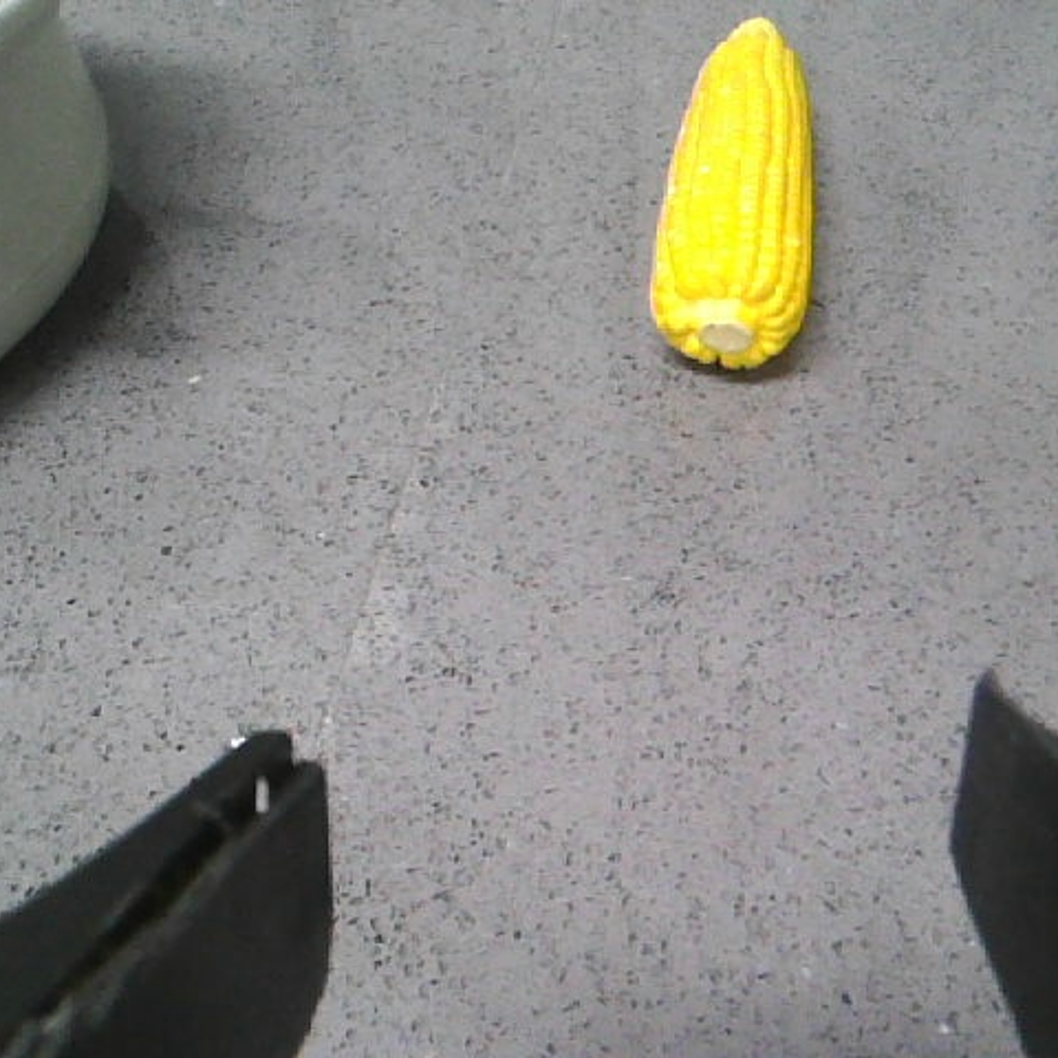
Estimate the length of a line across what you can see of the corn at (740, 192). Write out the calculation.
Physical size ~ 4.9 cm
Edges: (668, 185), (812, 199)
Size in the image = sqrt((812 - 668)**2 + (199 - 185)**2) = 145 px
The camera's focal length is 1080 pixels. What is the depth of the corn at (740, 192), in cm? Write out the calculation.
Distance = focal length * physical size / size in the image = 1080 * 4.9 / 145 = 36.5 cm
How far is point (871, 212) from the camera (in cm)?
41.7
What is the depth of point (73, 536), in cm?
32.2
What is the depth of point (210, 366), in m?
0.36
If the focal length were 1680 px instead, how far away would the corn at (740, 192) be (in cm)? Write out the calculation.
Distance = focal length * physical size / size in the image = 1680 * 4.9 / 145 = 56.8 cm
